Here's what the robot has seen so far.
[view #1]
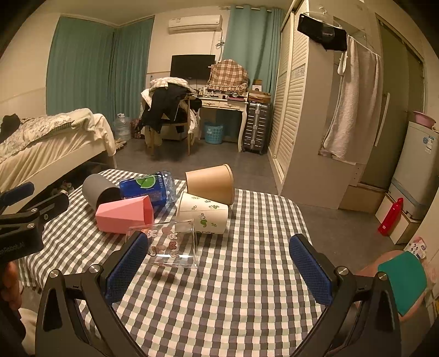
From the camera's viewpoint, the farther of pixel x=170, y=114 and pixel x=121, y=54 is pixel x=121, y=54.
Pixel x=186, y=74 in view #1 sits 2.25 m from the camera.
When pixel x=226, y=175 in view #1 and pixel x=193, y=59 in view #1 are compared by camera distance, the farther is pixel x=193, y=59 in view #1.
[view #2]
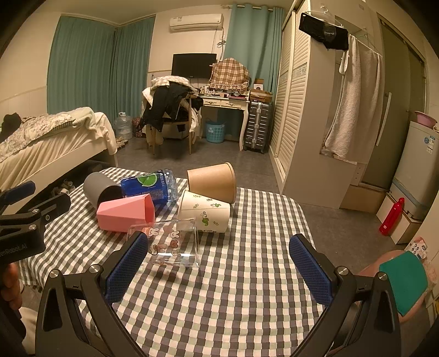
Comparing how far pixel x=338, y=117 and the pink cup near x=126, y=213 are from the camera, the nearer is the pink cup near x=126, y=213.
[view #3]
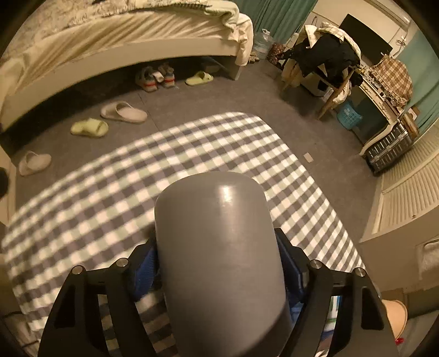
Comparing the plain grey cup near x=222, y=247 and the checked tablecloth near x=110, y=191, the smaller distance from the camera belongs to the plain grey cup.
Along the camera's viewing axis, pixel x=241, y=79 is 1.30 m out.
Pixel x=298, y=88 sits 1.64 m from the camera.
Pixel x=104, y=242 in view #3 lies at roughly 0.10 m from the camera.
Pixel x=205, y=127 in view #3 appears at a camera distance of 0.18 m.
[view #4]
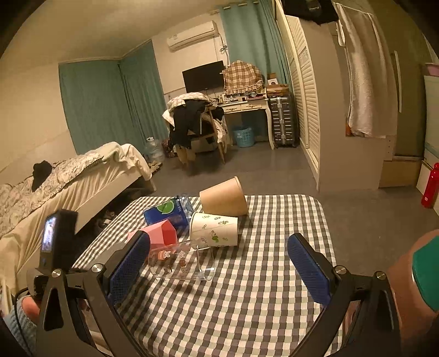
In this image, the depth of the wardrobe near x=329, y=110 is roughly 0.85 m.
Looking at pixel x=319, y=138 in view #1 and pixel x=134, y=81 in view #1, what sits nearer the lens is pixel x=319, y=138 in view #1.
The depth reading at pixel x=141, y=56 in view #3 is 0.65 m.
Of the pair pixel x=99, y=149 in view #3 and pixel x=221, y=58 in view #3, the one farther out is pixel x=221, y=58 in view #3.
